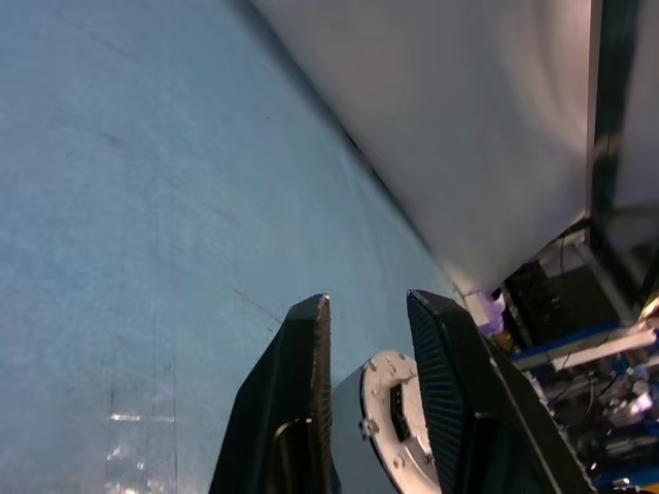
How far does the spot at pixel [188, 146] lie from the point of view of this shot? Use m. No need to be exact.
0.25

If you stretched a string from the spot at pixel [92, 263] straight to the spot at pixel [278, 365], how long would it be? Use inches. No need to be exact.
4

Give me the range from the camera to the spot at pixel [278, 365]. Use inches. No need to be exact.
3

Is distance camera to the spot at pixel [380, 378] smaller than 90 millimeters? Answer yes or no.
No.

